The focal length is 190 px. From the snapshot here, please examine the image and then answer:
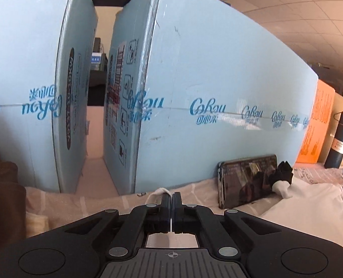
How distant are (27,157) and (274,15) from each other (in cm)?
416.1

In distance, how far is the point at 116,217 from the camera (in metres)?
0.088

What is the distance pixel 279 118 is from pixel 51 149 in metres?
0.352

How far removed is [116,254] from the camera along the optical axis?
56 millimetres

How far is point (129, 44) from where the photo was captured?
190 millimetres

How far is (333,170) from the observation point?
0.468 m

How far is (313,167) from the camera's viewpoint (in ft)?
1.577

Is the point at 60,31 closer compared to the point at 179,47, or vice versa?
the point at 60,31

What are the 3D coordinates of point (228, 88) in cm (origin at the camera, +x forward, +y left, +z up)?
(21.8, -6.9, 6.3)

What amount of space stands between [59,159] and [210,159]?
18.5 centimetres

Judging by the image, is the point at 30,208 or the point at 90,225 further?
the point at 30,208

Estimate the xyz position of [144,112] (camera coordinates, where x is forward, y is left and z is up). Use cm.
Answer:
(17.8, 2.6, 2.6)

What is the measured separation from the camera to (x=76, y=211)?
0.155m

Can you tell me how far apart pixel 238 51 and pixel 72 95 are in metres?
0.211

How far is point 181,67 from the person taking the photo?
0.180 m

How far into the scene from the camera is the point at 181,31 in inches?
6.49
